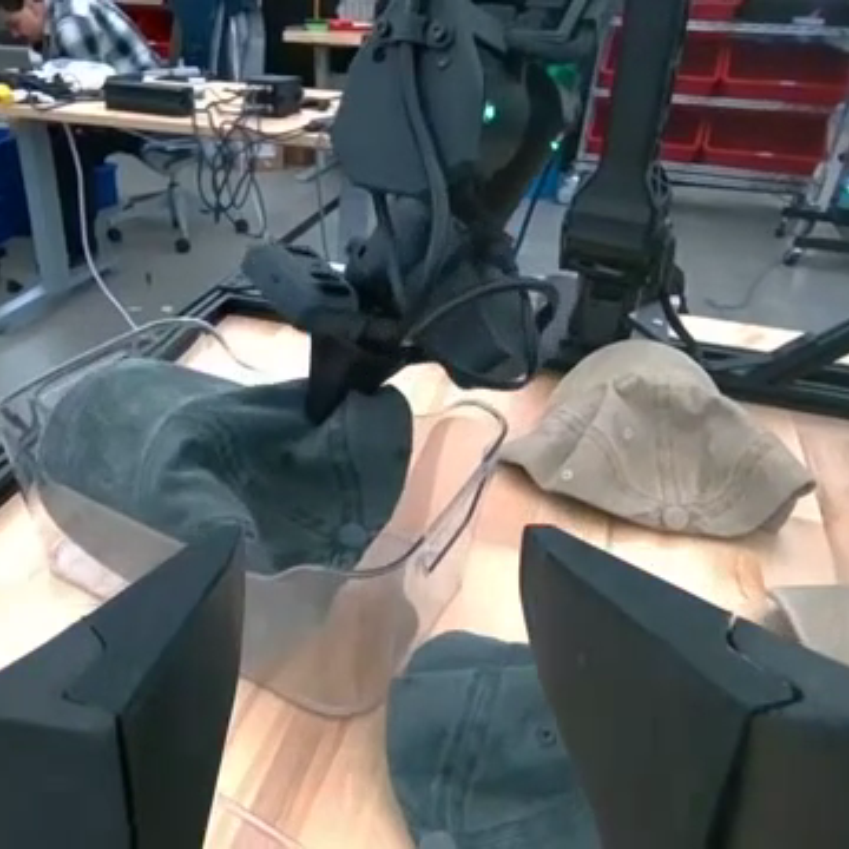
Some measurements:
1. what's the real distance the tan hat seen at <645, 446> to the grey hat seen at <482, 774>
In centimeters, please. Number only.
30
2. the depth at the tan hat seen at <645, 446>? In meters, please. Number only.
0.54
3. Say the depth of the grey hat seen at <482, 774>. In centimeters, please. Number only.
32
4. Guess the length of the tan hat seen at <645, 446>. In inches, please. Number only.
7
